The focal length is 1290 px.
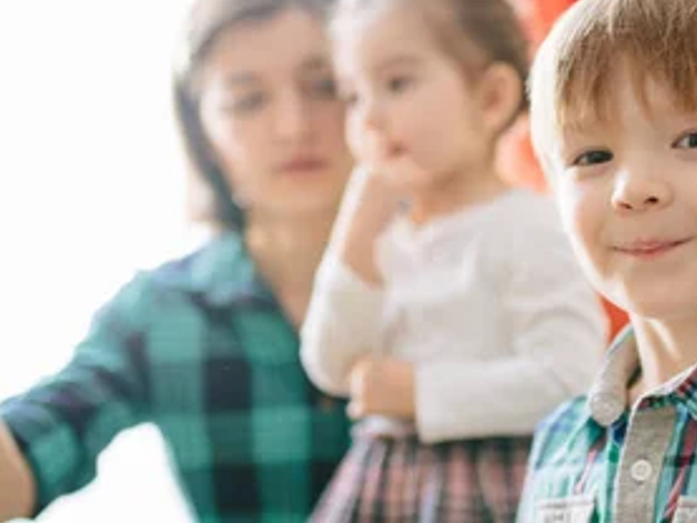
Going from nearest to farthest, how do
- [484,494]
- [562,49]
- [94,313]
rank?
[562,49]
[484,494]
[94,313]

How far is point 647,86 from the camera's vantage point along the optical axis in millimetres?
776

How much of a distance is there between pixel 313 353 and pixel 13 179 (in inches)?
18.4

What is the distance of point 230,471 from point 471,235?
330 mm

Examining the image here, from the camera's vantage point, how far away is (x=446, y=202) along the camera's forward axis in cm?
115

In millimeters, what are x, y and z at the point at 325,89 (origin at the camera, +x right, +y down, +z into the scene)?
(-21, -163, 1234)

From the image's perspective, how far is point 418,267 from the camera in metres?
1.14

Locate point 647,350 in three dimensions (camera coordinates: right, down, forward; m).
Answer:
(0.20, 0.06, 0.86)

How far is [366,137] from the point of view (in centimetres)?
113

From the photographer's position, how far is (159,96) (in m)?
1.49

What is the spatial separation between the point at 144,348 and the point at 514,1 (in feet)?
1.57

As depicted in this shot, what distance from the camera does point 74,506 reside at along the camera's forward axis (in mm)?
1569

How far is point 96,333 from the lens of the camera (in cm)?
125

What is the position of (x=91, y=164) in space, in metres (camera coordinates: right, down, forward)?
(-0.29, -0.11, 1.47)

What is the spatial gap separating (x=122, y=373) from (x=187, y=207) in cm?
19

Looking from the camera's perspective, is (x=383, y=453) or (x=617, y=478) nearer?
(x=617, y=478)

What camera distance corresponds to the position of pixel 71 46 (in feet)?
4.83

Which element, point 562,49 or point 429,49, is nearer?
point 562,49

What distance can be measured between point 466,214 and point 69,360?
41 centimetres

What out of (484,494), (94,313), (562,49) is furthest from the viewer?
(94,313)

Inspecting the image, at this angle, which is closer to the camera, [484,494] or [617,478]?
[617,478]

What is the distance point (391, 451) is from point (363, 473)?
3 centimetres

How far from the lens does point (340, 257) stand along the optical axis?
3.75 ft
